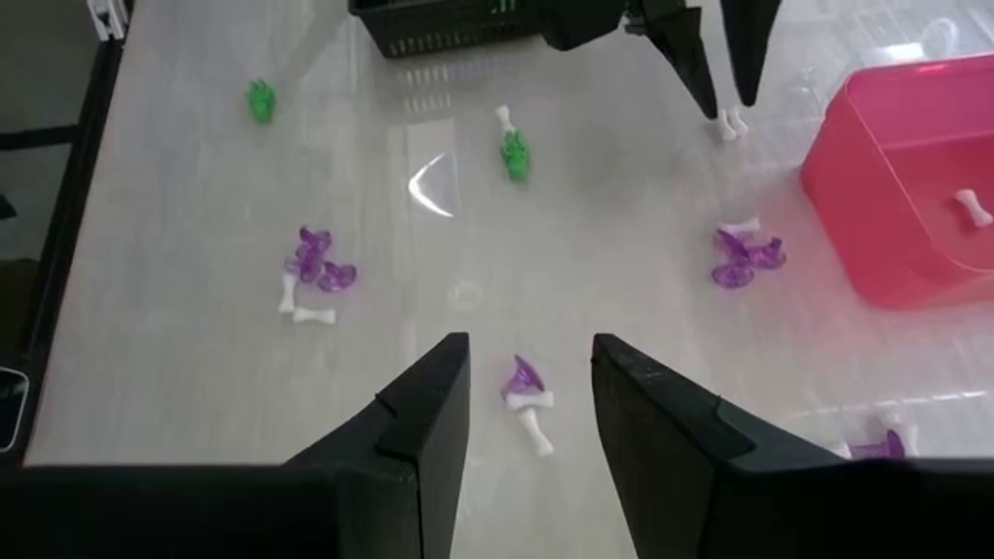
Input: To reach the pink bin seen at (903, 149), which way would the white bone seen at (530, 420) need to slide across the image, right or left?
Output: right
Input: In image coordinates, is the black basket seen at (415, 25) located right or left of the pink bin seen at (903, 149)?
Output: left
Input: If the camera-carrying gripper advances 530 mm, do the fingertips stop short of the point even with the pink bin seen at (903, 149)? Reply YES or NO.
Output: NO
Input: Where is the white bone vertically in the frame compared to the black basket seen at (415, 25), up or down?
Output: down
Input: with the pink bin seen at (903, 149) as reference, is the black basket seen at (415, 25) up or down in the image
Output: up
